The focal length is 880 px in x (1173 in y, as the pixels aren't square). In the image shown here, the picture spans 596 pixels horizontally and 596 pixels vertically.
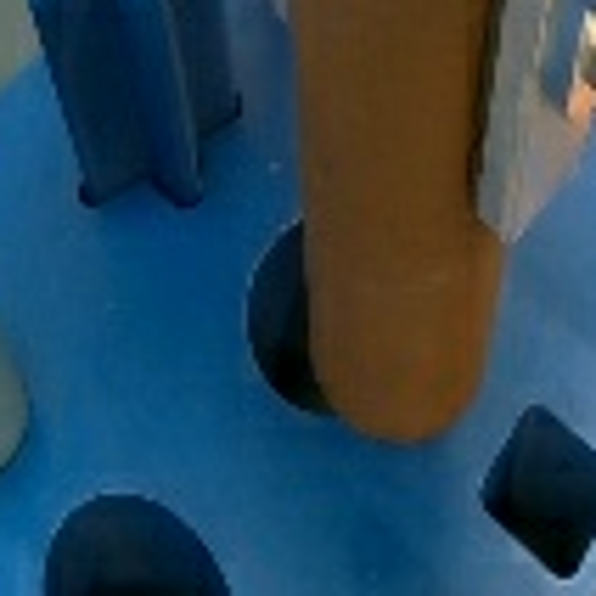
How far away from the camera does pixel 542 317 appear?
20.0 cm

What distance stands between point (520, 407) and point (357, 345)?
0.047 metres

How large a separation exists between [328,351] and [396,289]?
31 mm

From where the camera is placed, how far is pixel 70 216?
0.224m

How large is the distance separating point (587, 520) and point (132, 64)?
130mm

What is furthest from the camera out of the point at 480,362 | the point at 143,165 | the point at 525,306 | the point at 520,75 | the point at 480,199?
the point at 143,165

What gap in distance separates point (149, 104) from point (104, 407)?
0.053m

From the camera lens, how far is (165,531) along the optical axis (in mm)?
197

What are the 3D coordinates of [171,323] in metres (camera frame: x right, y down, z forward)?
(-0.029, 0.004, 0.208)

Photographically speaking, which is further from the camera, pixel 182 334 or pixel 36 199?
pixel 36 199

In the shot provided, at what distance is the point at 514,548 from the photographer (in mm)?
178

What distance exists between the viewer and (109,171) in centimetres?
21.9

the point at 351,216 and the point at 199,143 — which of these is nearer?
the point at 351,216

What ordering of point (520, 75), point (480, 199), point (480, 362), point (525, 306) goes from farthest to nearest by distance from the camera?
point (525, 306), point (480, 362), point (480, 199), point (520, 75)

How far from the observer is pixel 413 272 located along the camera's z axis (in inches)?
5.71

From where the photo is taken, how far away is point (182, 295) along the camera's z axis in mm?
211

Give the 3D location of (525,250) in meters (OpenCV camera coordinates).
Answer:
(0.055, -0.009, 0.209)

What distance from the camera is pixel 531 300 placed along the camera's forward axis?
20.2 cm

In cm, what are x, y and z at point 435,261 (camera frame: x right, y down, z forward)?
(2.3, -0.5, 14.4)

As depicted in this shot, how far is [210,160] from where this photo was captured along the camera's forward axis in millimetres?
228

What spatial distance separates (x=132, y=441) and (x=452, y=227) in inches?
3.48

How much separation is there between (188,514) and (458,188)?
85 mm

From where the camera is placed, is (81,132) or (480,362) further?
(81,132)
